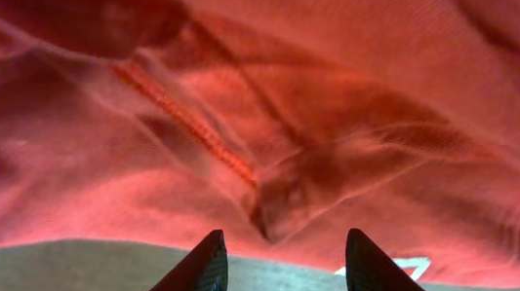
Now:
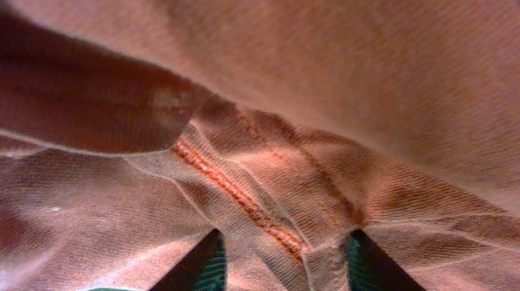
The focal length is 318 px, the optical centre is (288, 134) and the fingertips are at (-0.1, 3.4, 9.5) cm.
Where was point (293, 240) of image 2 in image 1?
[246, 165]
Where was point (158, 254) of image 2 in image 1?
[121, 193]
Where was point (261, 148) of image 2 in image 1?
[206, 72]
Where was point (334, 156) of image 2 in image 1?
[270, 78]
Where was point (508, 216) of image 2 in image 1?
[429, 124]
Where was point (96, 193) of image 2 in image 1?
[60, 128]
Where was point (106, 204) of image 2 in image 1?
[71, 141]
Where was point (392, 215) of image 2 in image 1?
[331, 132]
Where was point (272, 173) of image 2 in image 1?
[219, 98]
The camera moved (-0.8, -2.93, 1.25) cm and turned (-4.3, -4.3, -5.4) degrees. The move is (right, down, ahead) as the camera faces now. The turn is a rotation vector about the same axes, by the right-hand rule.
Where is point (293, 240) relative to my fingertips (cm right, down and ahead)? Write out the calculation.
Same point in image 1: (246, 165)
Lens distortion: small
Corrected for the turn = (246, 165) rotated by (4.3, 4.3, 5.4) degrees = (269, 138)
Disparity in y = 138 - 240 = -102 px
Pixels from centre = 138 - 134 = 4 px
Depth = (focal length × move down - pixels from centre × move ahead) / disparity = (318 × (-2.93) - 4 × 1.25) / (-102) = (-931.74 - 5) / (-102) = -936.74 / (-102) = 9.2 cm
Right of the camera = (x - centre x) × depth / focal length = (293 - 288) × 9.2 / 318 = 0.1 cm
Down from the camera = (y - centre y) × depth / focal length = (240 - 134) × 9.2 / 318 = 3.1 cm
From the fingertips = (right, down, depth) - fingertips = (0.1, 3.1, 9.2) - (-0.1, 3.4, 9.5) = (0.2, -0.3, -0.3) cm
Between the fingers? yes
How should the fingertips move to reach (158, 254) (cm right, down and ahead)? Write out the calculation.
Same point in image 1: (121, 193)
Lens distortion: small
Corrected for the turn = (121, 193) rotated by (4.3, 4.3, 5.4) degrees = (148, 153)
Disparity in y = 153 - 254 = -101 px
Pixels from centre = 153 - 134 = 19 px
Depth = (focal length × move down - pixels from centre × move ahead) / disparity = (318 × (-2.93) - 19 × 1.25) / (-101) = (-931.74 - 23.75) / (-101) = -955.49 / (-101) = 9.5 cm
Right of the camera = (x - centre x) × depth / focal length = (158 - 288) × 9.5 / 318 = -3.9 cm
Down from the camera = (y - centre y) × depth / focal length = (254 - 134) × 9.5 / 318 = 3.6 cm
From the fingertips = (right, down, depth) - fingertips = (-3.9, 3.6, 9.5) - (-0.1, 3.4, 9.5) = (-3.8, 0.2, 0.0) cm
Between the fingers? maybe
